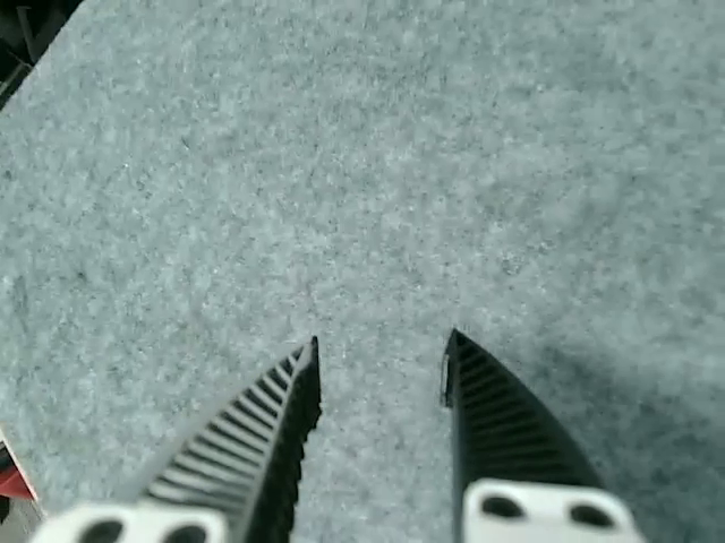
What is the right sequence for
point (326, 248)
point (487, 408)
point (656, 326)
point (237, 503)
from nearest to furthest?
point (237, 503) < point (487, 408) < point (656, 326) < point (326, 248)

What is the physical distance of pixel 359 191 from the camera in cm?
19.9

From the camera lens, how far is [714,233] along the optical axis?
0.480ft

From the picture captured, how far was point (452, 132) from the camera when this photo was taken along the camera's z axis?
19.1 cm

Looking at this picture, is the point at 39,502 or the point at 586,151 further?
the point at 39,502

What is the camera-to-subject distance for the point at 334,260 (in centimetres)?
19.3

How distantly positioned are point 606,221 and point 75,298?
0.753ft

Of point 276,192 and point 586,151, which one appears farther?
point 276,192

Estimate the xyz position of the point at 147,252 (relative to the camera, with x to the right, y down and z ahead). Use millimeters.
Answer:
(-97, -9, 235)

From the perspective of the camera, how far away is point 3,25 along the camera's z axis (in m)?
1.117

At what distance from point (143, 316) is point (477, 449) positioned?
0.176 metres

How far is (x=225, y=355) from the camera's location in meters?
0.199

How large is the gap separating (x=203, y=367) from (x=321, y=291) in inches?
2.23

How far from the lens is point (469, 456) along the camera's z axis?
8.8cm

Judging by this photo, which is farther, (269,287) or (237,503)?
(269,287)

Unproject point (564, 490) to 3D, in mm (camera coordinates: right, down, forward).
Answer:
(30, 32, 76)

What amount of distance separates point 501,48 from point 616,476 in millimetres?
152

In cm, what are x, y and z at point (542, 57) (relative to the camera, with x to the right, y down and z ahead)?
(6.6, -7.8, 18.6)

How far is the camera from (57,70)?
0.320 meters

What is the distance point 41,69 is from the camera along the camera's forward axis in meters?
0.329

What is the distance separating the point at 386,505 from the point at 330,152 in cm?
13.4

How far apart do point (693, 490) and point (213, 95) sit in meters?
0.245

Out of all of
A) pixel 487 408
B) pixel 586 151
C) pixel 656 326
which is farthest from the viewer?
pixel 586 151
